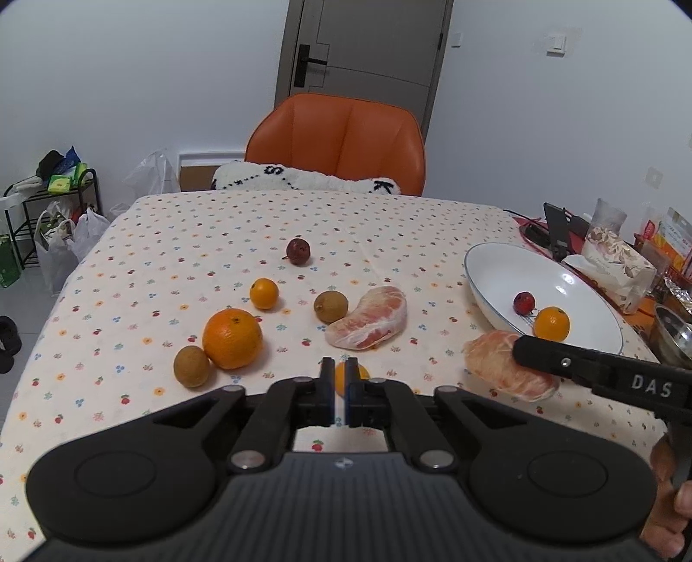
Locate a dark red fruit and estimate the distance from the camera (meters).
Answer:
[299,251], 0.315 meters

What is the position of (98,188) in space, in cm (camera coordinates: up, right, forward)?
(55.2, -134.8, 132.8)

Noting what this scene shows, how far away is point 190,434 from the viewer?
0.064 m

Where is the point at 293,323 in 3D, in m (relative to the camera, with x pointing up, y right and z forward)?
(-0.027, -0.040, 0.254)

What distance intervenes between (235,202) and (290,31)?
134.7 centimetres

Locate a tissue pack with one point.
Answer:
[619,268]

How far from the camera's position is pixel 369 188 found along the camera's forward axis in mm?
729

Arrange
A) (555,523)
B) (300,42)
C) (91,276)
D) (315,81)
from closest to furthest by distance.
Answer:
(555,523)
(91,276)
(300,42)
(315,81)

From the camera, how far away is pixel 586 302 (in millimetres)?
311

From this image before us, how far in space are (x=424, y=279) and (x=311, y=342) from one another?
154mm

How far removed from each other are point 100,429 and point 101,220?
52.99 inches

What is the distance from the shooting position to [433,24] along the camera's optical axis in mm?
1272

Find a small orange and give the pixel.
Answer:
(363, 375)

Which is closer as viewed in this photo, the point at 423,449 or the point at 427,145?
the point at 423,449

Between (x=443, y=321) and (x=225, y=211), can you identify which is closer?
(x=443, y=321)

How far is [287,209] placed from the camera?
43.8cm

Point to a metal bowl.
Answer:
(673, 342)

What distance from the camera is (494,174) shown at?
3.991ft

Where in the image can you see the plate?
(485,281)

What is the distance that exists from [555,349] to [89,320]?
33.2 cm

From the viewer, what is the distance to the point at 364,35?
126.4 centimetres

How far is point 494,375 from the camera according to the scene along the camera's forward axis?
6.82 inches

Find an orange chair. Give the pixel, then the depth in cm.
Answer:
(337, 138), 79.8 cm
